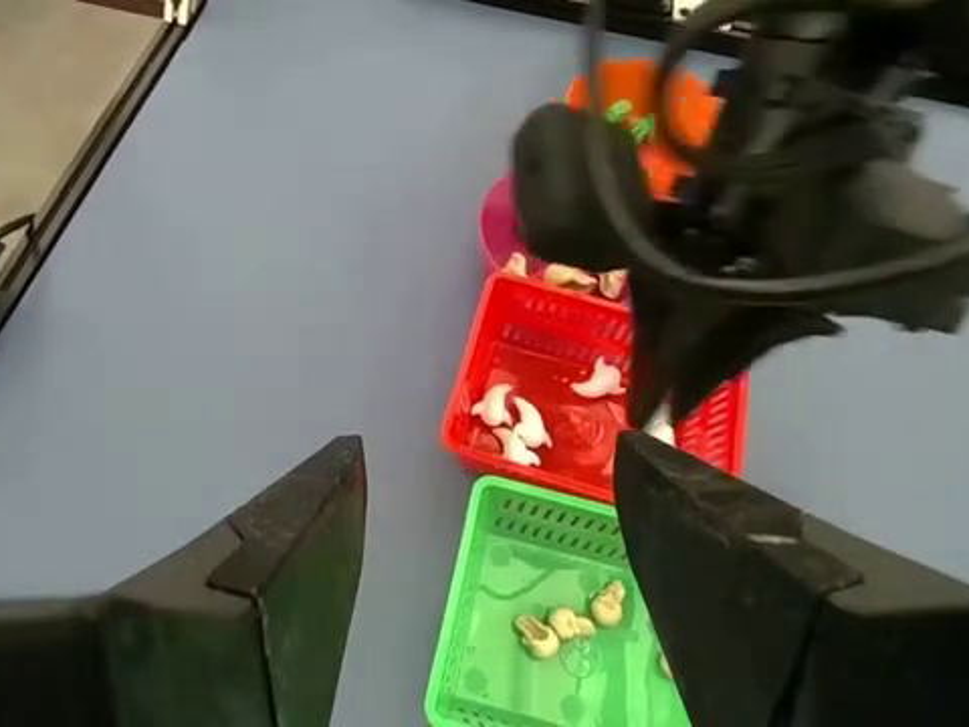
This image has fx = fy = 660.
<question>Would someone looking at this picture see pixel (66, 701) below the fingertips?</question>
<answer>Yes.</answer>
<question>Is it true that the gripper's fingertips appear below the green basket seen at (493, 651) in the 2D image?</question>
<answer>No.</answer>
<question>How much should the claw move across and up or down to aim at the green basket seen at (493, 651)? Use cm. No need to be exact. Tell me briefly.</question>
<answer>You'd go 2 cm to the right and 20 cm down.</answer>
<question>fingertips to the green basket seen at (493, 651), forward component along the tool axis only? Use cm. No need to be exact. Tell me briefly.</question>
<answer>That'd be 17 cm.</answer>
